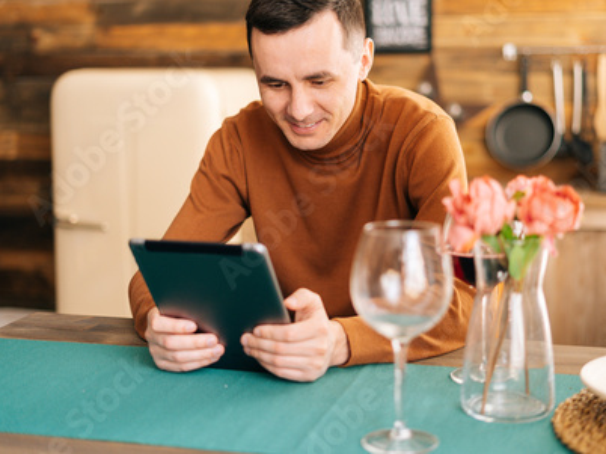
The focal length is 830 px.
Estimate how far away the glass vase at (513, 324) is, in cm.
106.8
